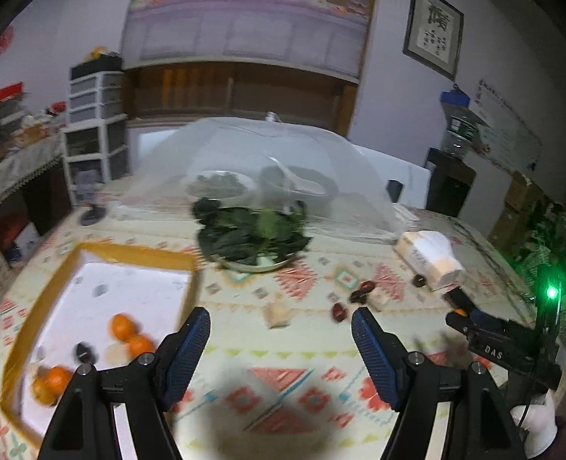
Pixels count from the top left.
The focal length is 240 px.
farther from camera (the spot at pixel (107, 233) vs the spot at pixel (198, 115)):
spot at pixel (198, 115)
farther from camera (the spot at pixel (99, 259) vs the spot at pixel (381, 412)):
spot at pixel (99, 259)
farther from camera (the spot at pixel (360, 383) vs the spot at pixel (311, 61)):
spot at pixel (311, 61)
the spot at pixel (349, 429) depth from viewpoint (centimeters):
18
